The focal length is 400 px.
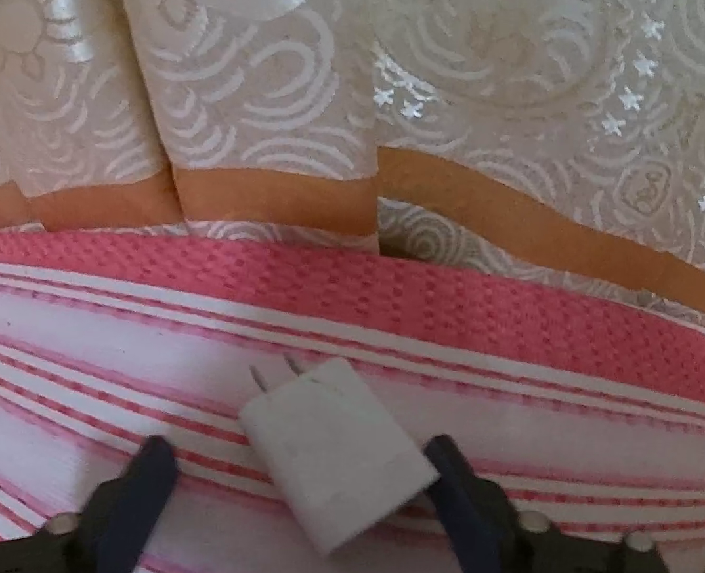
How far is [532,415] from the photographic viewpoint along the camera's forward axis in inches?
5.30

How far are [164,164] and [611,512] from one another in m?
0.228

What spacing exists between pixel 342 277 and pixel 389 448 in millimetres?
87

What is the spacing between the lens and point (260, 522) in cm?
10.1

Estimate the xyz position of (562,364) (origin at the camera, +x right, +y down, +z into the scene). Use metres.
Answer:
(0.090, 0.030, 0.152)

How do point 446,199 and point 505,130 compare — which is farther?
point 446,199

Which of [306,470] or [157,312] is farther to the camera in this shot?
[157,312]

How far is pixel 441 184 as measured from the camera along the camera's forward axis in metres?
0.181

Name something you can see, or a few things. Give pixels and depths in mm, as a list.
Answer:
- cream patterned curtain (310, 54): 111 mm
- white plug-in charger (333, 455): 99 mm

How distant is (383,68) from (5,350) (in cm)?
20.5

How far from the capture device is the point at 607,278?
6.96 inches

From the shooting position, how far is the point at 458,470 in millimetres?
91

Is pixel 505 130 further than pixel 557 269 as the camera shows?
No

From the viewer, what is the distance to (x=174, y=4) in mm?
94

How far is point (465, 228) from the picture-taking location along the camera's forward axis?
191 millimetres

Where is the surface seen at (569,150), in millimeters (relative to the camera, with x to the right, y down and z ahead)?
(89, -57, 139)

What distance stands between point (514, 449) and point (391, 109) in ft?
0.462

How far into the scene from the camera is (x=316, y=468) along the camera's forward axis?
0.316 ft
